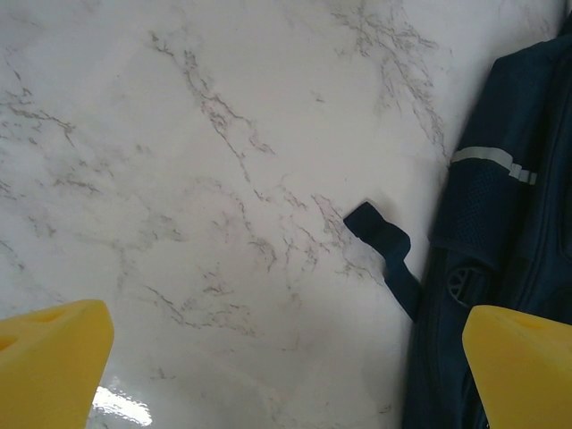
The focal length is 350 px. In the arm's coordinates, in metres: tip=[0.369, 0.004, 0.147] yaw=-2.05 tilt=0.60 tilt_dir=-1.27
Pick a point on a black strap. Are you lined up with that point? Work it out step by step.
Black strap: at (364, 222)
Going straight down, the gripper lands at: (194, 240)
Offset right in the image ~ 0.124 m
Offset up in the image ~ 0.007 m
Image right, in the arm's axes = (cos(yaw), sin(yaw)) = (cos(-2.05), sin(-2.05)) = (-0.461, -0.887)
Image up, in the arm's axes = (-sin(yaw), cos(yaw)) = (0.887, -0.461)
Move = offset right * image right + offset up * image up = 0.124 * (-0.461, -0.887) + 0.007 * (0.887, -0.461) = (-0.051, -0.113) m
New position = tip + move = (0.369, 0.004) + (-0.051, -0.113) = (0.318, -0.109) m
Distance to move = sqrt((-0.051)**2 + (-0.113)**2) = 0.124 m
Lined up (within 0.02 m)? 0.124 >= 0.02, so no
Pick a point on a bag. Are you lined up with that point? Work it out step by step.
Bag: at (501, 252)
Going straight down, the gripper lands at: (194, 240)
Offset right in the image ~ 0.223 m
Offset up in the image ~ -0.016 m
Image right, in the arm's axes = (cos(yaw), sin(yaw)) = (cos(-2.05), sin(-2.05)) = (-0.461, -0.887)
Image up, in the arm's axes = (-sin(yaw), cos(yaw)) = (0.887, -0.461)
Move = offset right * image right + offset up * image up = 0.223 * (-0.461, -0.887) + (-0.016) * (0.887, -0.461) = (-0.117, -0.190) m
New position = tip + move = (0.369, 0.004) + (-0.117, -0.190) = (0.252, -0.186) m
Distance to move = sqrt((-0.117)**2 + (-0.190)**2) = 0.223 m
Lined up (within 0.02 m)? 0.223 >= 0.02, so no
